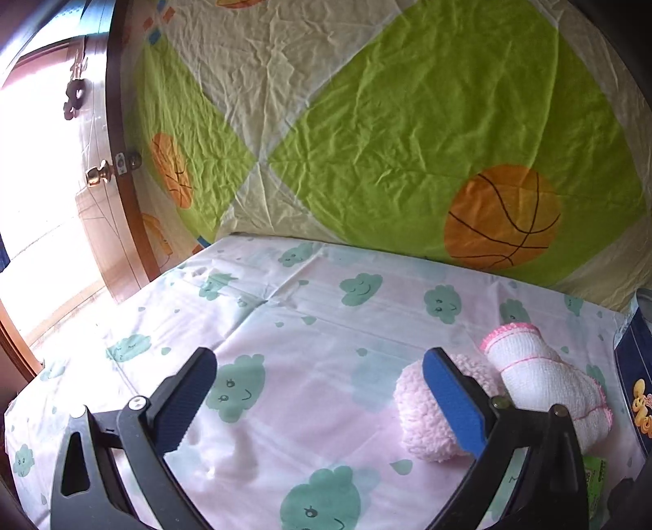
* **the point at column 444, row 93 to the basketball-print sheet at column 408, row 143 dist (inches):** 2.8
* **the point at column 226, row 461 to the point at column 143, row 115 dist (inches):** 24.0
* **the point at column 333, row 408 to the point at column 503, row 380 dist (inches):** 4.8
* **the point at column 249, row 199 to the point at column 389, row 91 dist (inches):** 10.1
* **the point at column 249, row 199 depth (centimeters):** 36.3
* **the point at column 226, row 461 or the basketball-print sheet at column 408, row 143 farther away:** basketball-print sheet at column 408, row 143
